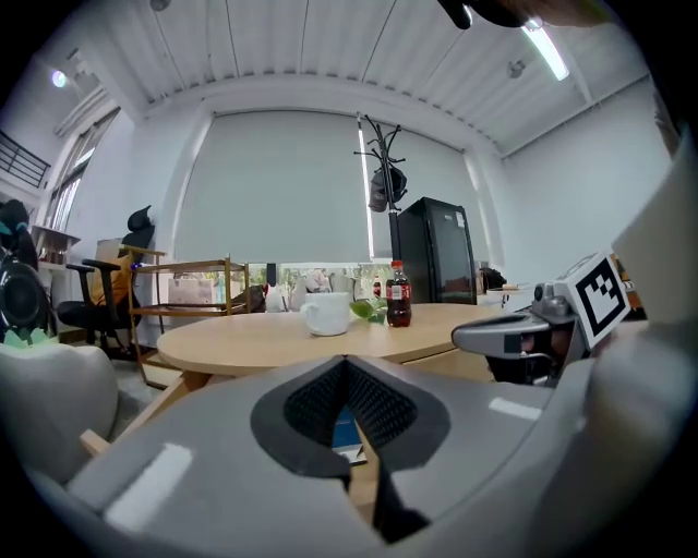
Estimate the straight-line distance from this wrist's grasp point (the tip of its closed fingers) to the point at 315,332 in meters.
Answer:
0.247

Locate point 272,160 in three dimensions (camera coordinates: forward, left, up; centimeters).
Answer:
(132.0, 70.8, 111.1)

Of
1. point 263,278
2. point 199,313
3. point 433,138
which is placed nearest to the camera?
point 199,313

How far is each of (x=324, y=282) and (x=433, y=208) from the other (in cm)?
87.4

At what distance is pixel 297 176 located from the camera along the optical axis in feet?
4.475

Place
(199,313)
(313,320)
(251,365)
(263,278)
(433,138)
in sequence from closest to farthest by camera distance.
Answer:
(251,365), (313,320), (199,313), (263,278), (433,138)

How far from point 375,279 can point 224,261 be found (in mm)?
1030

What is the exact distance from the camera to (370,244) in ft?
4.796

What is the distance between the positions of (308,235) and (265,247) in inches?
14.34

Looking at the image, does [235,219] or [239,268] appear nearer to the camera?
[239,268]

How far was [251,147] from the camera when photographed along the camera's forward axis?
1.280 metres

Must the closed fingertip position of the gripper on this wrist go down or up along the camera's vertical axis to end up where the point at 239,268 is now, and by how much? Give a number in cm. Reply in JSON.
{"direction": "up", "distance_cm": 9.3}

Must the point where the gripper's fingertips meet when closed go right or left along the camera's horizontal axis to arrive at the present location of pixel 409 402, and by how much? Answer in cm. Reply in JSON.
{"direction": "right", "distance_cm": 1.9}

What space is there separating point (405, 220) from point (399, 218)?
72 mm

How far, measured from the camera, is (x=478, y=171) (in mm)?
1864

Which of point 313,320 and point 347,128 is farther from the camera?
point 347,128

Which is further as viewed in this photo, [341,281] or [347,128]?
[347,128]

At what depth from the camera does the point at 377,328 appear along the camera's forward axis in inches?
14.87

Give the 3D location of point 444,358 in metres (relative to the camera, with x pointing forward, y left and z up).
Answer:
(0.243, -0.171, -0.143)

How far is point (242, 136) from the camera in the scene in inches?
49.82

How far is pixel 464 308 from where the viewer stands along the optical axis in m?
0.532

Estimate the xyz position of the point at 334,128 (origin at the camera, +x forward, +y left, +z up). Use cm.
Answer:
(150.6, 13.0, 169.4)

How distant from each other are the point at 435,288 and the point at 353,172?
1.352 m

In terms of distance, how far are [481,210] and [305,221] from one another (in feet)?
8.084

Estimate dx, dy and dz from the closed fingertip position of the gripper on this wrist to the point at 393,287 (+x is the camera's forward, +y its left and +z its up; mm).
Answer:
(272, -105, 26)

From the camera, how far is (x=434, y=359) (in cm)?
24.0

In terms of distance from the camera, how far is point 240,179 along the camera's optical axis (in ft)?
4.072
